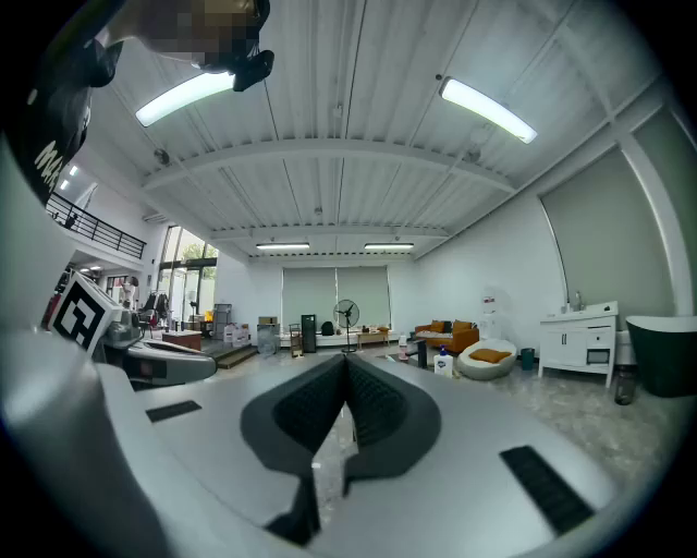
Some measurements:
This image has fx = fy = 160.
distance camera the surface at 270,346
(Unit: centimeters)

389.0cm, roughly.

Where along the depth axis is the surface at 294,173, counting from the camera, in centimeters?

About 187.4cm from the camera.

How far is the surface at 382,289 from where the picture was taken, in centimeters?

Close to 518.3cm.

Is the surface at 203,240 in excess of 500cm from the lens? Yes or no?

no

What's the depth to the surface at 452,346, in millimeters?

Maybe 2819mm.

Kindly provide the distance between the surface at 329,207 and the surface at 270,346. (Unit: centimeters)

I'd say 367.6cm.

